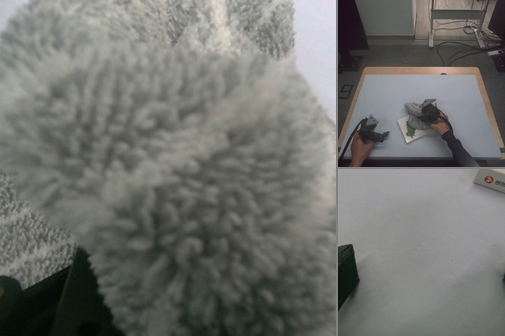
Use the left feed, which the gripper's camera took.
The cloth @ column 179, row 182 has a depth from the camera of 4.9 cm.
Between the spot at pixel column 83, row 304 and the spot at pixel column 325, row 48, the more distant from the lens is the spot at pixel column 325, row 48.
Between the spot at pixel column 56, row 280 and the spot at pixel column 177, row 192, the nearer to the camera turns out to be the spot at pixel column 177, row 192.
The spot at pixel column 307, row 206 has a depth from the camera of 5.0 cm.
